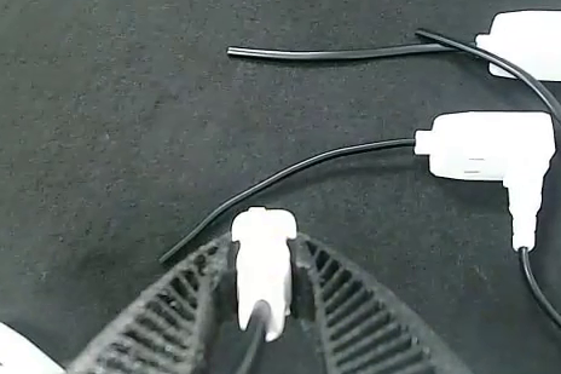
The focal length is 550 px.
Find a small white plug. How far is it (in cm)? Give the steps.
Position in the image: (261, 266)
Opposite edges: (236, 274), (290, 274)
Apparent span = 290 - 236 = 54 px
Actual span: about 1.2 cm
Distance = focal length * actual span / apparent span = 550 * 1.2 / 54 = 12.2 cm
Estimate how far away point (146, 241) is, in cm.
25.3
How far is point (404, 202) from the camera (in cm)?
25.0
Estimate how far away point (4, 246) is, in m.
0.258
